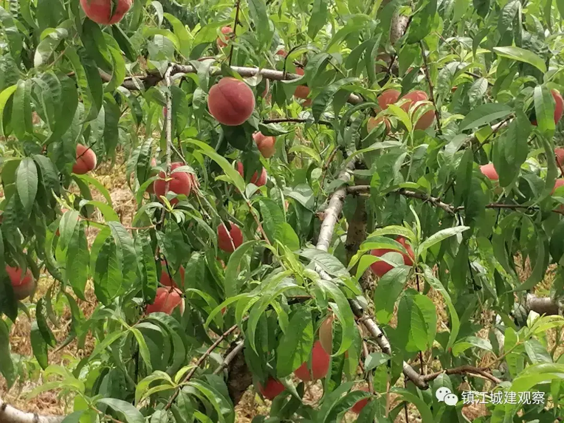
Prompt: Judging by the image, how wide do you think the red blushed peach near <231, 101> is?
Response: About 0.08 m

